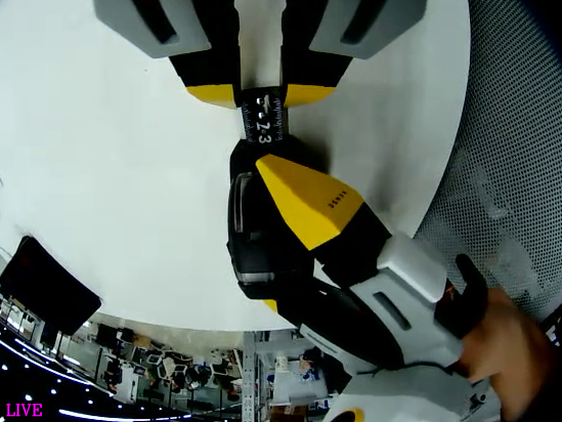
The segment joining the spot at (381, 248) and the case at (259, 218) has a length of 6 cm.
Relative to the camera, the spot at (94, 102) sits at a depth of 10 cm.
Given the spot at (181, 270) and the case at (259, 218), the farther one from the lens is the spot at (181, 270).
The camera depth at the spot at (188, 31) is 4 cm.
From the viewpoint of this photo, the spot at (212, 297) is 30 cm away.
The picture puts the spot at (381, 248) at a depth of 8 cm.
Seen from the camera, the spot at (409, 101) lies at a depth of 12 cm.
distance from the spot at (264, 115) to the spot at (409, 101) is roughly 11 cm
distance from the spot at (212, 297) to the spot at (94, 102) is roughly 29 cm
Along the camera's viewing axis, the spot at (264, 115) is 11 cm out.
